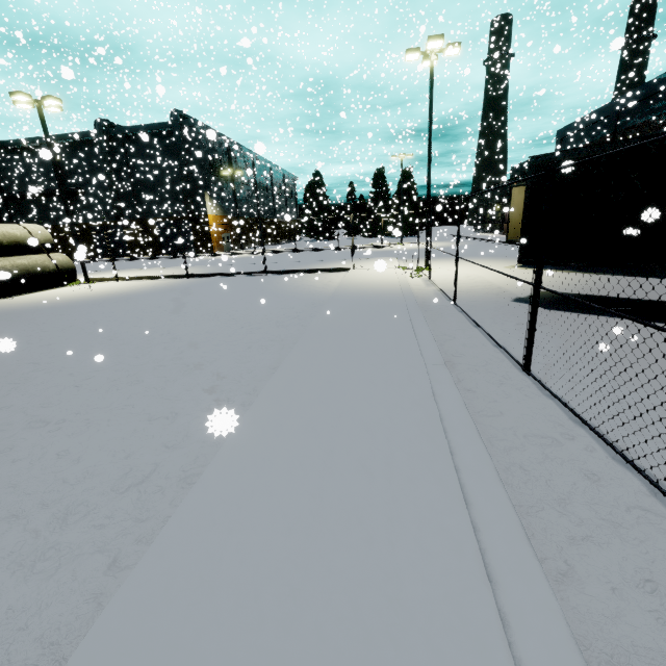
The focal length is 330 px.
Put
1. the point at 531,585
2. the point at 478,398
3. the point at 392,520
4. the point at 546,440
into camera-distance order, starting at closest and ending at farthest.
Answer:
the point at 531,585
the point at 392,520
the point at 546,440
the point at 478,398

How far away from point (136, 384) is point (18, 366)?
350cm

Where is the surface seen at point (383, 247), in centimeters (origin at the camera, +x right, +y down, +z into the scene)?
(596, -1014, 3931)

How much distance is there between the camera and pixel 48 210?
46.6 meters

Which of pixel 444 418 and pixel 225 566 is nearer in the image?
pixel 225 566

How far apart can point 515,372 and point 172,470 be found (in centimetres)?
519

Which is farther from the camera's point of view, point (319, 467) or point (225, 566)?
point (319, 467)

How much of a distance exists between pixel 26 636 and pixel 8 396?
5108 millimetres

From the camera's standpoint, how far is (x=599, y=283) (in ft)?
41.1

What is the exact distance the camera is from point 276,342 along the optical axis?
25.1ft

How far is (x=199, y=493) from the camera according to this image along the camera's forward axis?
3084mm

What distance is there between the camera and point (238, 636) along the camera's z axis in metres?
1.97

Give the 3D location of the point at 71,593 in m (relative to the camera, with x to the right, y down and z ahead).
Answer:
(-1.91, 1.90, 2.43)

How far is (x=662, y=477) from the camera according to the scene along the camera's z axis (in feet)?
10.3

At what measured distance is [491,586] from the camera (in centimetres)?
216

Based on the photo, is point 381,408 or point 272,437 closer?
point 272,437

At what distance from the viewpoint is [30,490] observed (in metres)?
3.47

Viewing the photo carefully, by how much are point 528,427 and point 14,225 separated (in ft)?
85.9

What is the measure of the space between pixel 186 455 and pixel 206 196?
4582 centimetres

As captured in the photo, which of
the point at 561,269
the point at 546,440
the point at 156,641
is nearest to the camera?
the point at 156,641

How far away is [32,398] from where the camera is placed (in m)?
5.62

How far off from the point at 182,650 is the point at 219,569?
48 centimetres

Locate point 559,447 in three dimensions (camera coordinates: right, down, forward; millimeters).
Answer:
(2469, 1254, 3633)
